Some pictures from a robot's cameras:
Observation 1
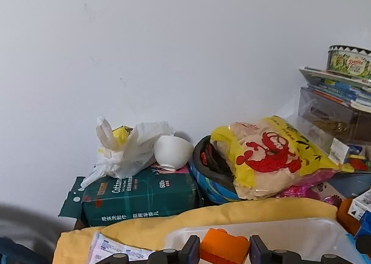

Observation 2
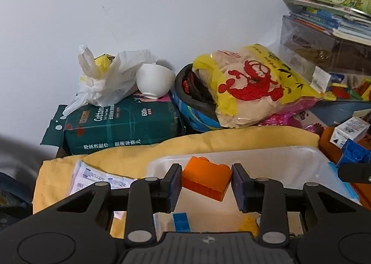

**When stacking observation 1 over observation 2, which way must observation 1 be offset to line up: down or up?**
Up

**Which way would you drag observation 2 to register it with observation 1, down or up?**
Down

